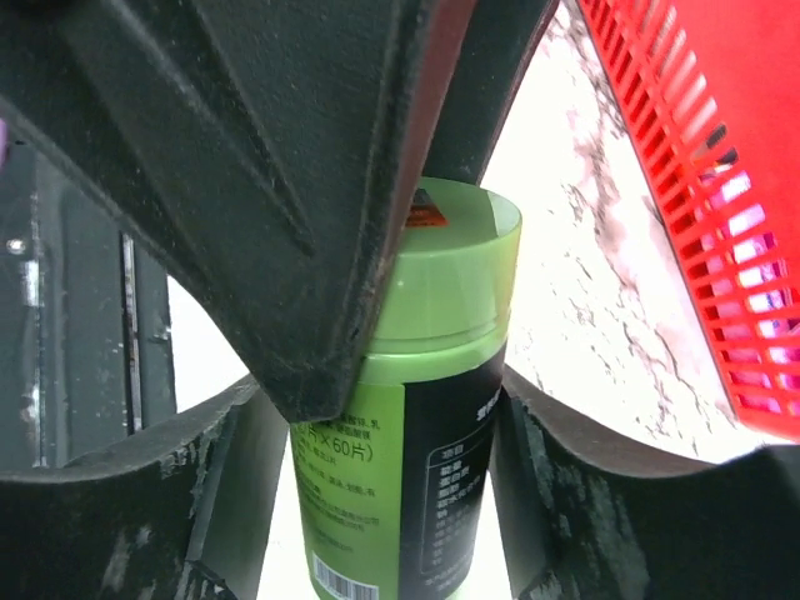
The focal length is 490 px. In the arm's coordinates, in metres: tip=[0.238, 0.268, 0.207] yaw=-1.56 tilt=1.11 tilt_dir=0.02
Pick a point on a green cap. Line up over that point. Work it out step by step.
Green cap: at (451, 284)
Going straight down, the gripper lands at: (383, 367)
Gap right in the picture ≈ 0.015 m
Gap up in the picture ≈ 0.006 m
Picture right, in the arm's axes = (cos(yaw), sin(yaw)) = (cos(-1.56), sin(-1.56)) = (0.011, -1.000)
Picture up, in the arm's axes = (-sin(yaw), cos(yaw)) = (1.000, 0.011)
Move = gap right × picture right + gap up × picture up = 0.015 × (0.011, -1.000) + 0.006 × (1.000, 0.011) = (0.006, -0.015) m
New position = tip + move = (0.238, 0.268) + (0.006, -0.015) = (0.244, 0.253) m
Length of the move = √(0.006² + (-0.015)²) = 0.016 m
Lined up to begin with (within 0.02 m)? 0.016 < 0.02, so yes
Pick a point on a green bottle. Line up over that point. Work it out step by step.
Green bottle: at (390, 474)
Going straight down, the gripper lands at: (383, 367)
Gap right in the picture ≈ 0.004 m
Gap up in the picture ≈ -0.026 m
Picture right, in the arm's axes = (cos(yaw), sin(yaw)) = (cos(-1.56), sin(-1.56)) = (0.011, -1.000)
Picture up, in the arm's axes = (-sin(yaw), cos(yaw)) = (1.000, 0.011)
Move = gap right × picture right + gap up × picture up = 0.004 × (0.011, -1.000) + (-0.026) × (1.000, 0.011) = (-0.026, -0.004) m
New position = tip + move = (0.238, 0.268) + (-0.026, -0.004) = (0.212, 0.264) m
Length of the move = √((-0.026)² + (-0.004)²) = 0.026 m
Lined up to begin with (within 0.02 m)? 0.026 ≥ 0.02, so no
